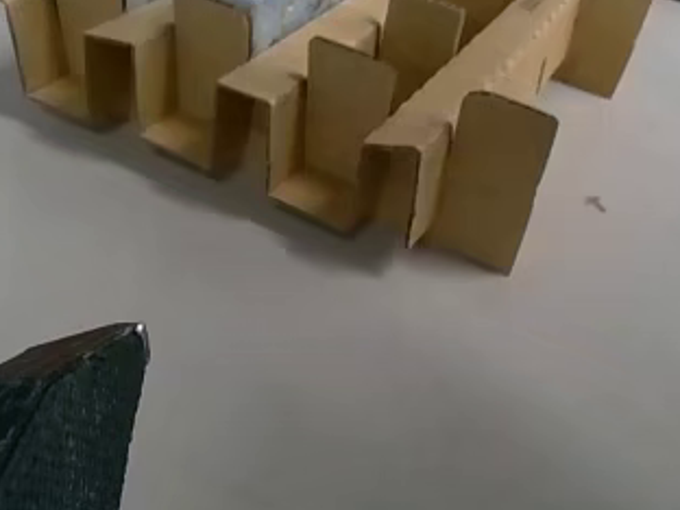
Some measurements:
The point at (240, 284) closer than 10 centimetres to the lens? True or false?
False
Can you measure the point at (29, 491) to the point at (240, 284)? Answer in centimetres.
14.7 centimetres
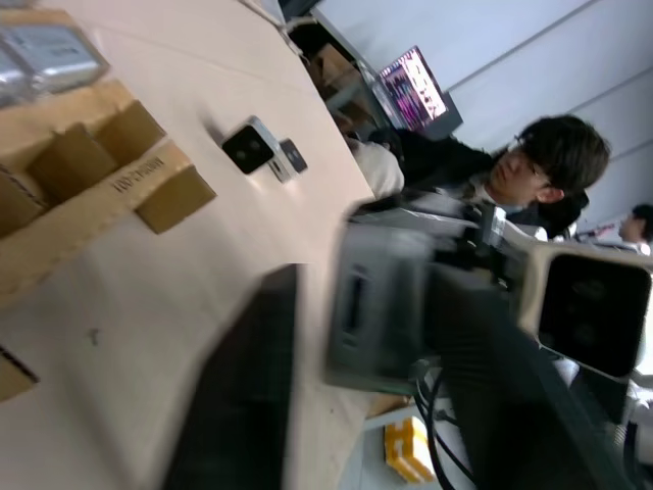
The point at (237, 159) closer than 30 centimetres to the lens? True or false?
False
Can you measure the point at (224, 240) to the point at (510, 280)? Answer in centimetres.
21.7 centimetres
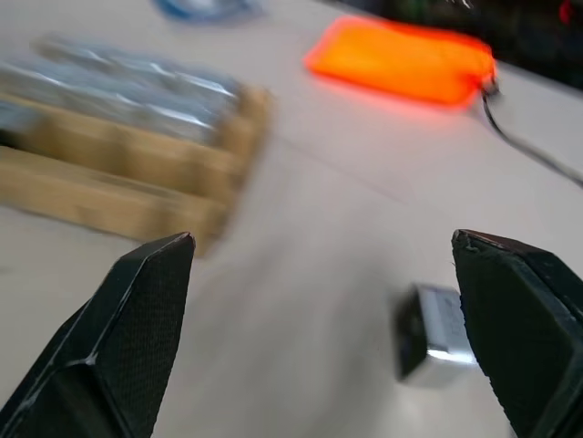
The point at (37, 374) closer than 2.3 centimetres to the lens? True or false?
False
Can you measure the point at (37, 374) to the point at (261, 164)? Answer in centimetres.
24.4 centimetres
